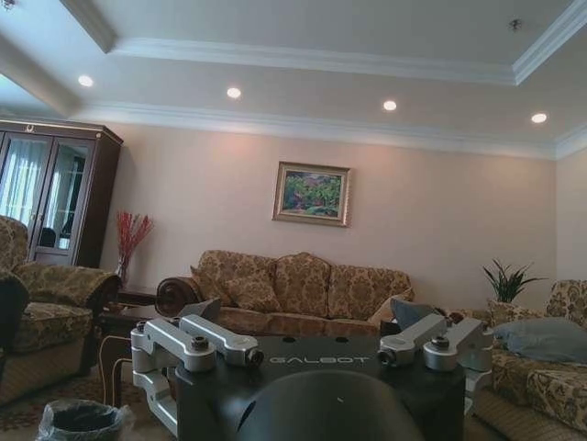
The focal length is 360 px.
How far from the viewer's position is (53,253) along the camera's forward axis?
11.135 ft

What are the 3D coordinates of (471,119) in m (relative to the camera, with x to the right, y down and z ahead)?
(1.815, -1.025, 3.533)

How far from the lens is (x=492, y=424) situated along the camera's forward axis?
2.005 metres

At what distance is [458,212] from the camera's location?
12.217 ft

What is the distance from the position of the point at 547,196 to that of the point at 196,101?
3.824 meters

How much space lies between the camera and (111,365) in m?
1.609

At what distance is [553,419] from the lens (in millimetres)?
1547

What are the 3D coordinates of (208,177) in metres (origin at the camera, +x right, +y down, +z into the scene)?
(-0.865, -0.490, 3.875)

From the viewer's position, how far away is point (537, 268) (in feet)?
11.805

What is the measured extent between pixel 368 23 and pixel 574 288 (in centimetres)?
227.0

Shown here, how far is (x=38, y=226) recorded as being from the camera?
3.431 meters

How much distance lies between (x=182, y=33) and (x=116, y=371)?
2539mm

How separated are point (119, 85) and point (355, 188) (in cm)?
264.6

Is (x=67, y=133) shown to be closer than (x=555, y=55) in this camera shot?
No

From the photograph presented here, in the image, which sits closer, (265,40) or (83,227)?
(265,40)

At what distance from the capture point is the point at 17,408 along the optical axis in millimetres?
1691

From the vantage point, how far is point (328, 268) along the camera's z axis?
344.4cm

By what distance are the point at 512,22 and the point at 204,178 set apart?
2960mm

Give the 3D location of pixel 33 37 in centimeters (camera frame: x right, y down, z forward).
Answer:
(-212.4, -154.8, 296.0)

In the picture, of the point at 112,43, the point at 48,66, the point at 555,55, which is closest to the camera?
the point at 555,55

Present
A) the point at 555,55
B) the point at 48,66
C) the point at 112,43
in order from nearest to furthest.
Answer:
the point at 555,55, the point at 112,43, the point at 48,66

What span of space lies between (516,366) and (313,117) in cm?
294.4

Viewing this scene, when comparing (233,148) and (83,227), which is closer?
(83,227)
